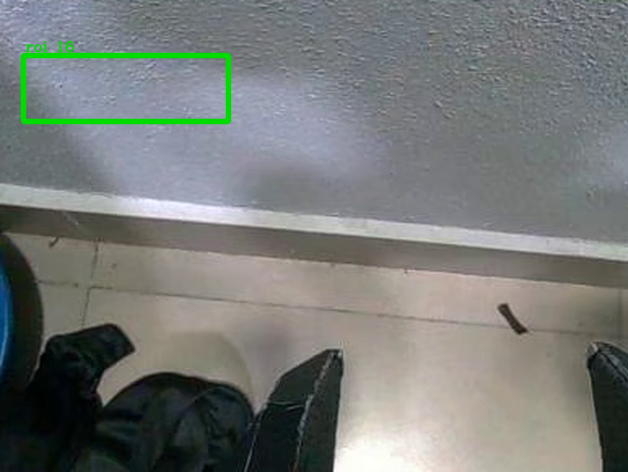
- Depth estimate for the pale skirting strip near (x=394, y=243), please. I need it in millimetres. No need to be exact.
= 650
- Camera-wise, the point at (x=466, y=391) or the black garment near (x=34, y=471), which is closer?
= black garment near (x=34, y=471)
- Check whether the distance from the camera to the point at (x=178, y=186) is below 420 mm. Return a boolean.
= False
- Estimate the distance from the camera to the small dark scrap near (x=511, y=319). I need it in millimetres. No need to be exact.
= 712
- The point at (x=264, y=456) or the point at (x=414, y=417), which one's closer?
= point at (x=264, y=456)
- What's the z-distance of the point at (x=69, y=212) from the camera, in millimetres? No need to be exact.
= 660
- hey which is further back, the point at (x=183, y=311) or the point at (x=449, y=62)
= point at (x=183, y=311)
